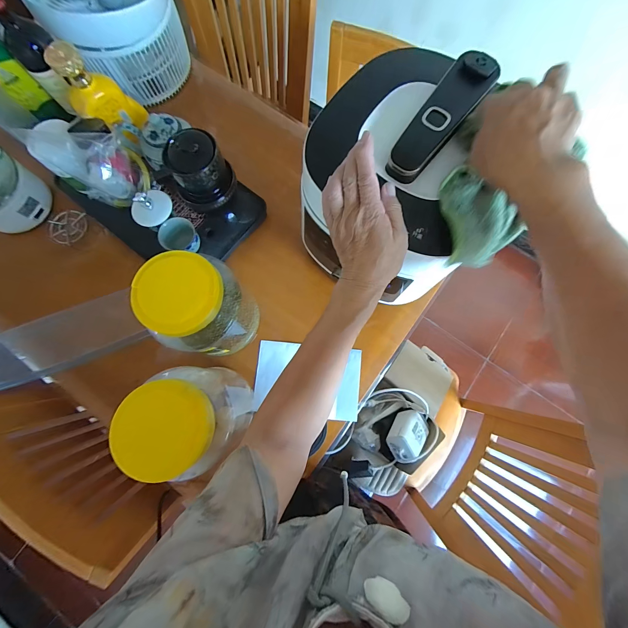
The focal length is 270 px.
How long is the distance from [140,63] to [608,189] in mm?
2555

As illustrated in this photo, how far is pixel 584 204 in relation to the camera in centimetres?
21.5

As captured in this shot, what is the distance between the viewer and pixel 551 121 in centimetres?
24.2

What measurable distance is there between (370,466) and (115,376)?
667 mm

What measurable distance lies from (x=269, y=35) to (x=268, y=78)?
111mm

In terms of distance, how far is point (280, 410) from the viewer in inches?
12.72

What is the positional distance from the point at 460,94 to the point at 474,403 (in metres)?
0.770

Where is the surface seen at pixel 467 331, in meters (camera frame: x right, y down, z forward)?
(0.768, 0.089, 1.372)

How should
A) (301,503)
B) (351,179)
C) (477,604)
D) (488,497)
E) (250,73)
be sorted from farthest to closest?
(250,73), (488,497), (301,503), (351,179), (477,604)

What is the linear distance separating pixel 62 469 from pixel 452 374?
984mm

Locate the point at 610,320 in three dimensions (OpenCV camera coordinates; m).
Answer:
(0.222, 0.005, 0.206)

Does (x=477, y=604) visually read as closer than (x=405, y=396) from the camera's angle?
Yes

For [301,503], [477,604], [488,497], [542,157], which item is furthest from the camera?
[488,497]

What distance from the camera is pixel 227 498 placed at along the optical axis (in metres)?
0.244

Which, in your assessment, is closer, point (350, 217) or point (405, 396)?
point (350, 217)

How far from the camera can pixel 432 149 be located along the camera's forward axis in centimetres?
31.5

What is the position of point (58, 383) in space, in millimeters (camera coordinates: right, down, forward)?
(-569, 155, 611)

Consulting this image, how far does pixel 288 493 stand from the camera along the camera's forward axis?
1.031ft

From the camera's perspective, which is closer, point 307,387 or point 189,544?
point 189,544

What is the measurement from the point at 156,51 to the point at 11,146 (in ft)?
1.344

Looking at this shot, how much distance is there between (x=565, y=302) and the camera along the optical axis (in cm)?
22.9

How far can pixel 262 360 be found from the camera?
57.3 centimetres

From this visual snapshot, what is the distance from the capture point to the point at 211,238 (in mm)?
601
